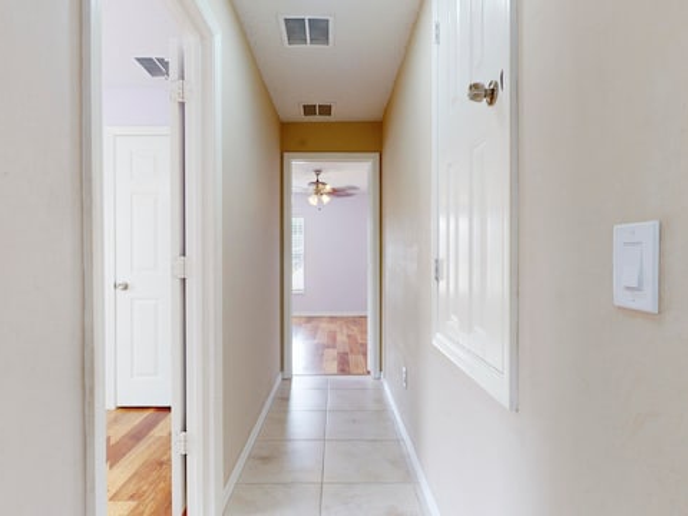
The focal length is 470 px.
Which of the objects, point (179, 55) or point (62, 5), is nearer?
point (62, 5)

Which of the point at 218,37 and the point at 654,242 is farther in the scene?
the point at 218,37

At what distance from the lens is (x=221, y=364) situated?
2.14 metres

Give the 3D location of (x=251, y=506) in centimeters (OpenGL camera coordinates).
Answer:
(-44, -118, -222)

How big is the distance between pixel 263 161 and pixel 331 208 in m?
5.88

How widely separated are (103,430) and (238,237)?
1.64 meters

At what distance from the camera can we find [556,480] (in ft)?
3.12

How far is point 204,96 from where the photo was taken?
2.01m

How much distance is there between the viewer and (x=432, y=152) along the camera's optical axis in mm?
2059

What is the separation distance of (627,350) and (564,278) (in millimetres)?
225

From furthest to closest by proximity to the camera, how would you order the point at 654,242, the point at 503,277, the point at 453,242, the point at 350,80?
1. the point at 350,80
2. the point at 453,242
3. the point at 503,277
4. the point at 654,242

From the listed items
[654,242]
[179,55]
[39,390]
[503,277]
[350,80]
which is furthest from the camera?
[350,80]

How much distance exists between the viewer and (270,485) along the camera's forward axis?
7.91 ft

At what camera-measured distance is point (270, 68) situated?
3.18m

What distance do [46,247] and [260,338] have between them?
2.52 meters

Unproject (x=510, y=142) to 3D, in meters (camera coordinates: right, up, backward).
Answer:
(0.40, 0.28, -1.14)

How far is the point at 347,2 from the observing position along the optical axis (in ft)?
7.92

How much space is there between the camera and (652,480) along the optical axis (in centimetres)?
67

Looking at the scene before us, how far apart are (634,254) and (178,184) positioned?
1.79m

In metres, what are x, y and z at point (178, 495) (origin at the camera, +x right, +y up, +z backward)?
(-0.72, -1.03, -2.03)

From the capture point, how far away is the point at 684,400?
0.61 meters

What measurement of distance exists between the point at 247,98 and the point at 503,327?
2.23 meters

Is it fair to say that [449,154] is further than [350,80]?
No
